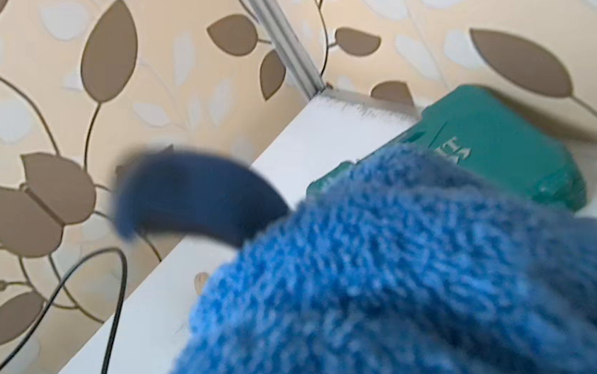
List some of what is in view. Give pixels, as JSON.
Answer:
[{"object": "rag", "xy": [481, 363]}]

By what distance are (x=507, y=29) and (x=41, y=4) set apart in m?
0.611

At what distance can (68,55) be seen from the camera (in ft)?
2.213

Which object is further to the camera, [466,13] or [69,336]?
[69,336]

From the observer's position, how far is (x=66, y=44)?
668 millimetres

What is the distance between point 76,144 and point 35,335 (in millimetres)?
301

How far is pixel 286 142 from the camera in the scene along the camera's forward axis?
2.651ft

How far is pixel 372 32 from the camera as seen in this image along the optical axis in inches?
26.17

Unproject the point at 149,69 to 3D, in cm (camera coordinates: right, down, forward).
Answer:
(-24.7, -18.3, 75.0)

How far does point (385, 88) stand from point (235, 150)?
299 millimetres

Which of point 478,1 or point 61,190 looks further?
point 61,190

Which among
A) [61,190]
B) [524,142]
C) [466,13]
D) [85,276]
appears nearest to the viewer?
[524,142]

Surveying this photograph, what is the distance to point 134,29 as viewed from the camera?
0.718 m

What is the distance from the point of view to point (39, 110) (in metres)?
0.674

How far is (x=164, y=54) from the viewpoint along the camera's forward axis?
0.756 metres

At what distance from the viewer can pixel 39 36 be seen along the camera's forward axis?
64.5cm

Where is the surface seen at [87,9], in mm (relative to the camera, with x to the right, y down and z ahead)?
(-323, -252, 670)

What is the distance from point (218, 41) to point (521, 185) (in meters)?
0.541
